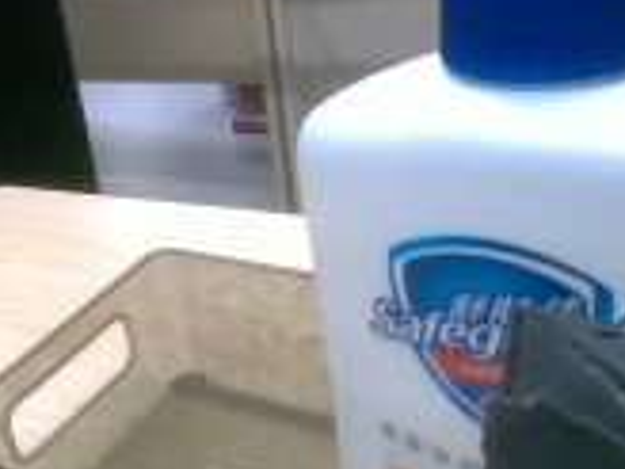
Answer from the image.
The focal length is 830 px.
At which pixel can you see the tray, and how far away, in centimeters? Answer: (123, 467), 37.5 centimeters
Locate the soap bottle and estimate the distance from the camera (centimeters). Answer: (584, 177), 14.4 centimeters
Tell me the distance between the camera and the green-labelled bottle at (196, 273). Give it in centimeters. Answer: I can't spot any green-labelled bottle.
